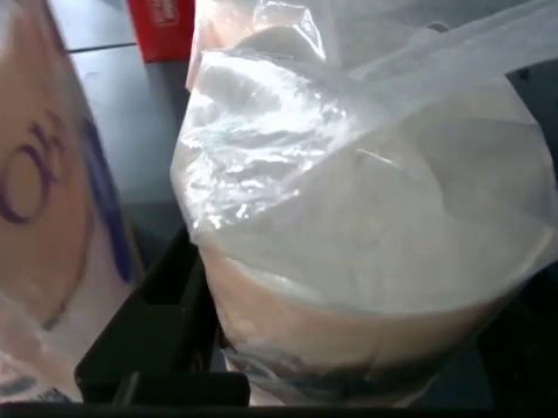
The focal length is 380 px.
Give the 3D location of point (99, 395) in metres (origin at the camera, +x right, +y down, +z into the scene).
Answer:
(-0.032, 0.033, 0.070)

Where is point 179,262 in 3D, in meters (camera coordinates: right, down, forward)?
(-0.025, 0.014, 0.098)

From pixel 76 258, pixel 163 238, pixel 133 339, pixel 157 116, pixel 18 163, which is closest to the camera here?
pixel 133 339

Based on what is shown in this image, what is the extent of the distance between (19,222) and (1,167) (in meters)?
0.017

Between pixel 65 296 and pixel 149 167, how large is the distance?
0.215 metres

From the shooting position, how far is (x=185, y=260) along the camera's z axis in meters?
0.099

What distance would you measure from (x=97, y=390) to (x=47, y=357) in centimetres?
8.7

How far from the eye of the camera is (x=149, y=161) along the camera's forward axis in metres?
0.343

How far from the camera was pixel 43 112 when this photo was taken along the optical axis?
0.399 feet

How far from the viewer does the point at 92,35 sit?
0.473 m

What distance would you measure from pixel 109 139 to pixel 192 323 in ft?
1.056

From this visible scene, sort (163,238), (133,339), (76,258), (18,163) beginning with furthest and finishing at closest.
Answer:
(163,238) > (76,258) > (18,163) > (133,339)

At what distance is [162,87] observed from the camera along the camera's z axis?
411 millimetres

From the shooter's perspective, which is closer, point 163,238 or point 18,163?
point 18,163

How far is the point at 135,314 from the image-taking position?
0.083 m

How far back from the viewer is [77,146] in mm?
147

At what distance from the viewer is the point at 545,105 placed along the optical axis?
0.182m

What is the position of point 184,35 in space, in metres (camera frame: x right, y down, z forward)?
(-0.106, -0.197, 0.439)

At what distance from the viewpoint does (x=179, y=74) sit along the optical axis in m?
0.428

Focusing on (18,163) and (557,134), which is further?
(557,134)

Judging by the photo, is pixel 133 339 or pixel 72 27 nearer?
pixel 133 339

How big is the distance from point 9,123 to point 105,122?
0.959ft
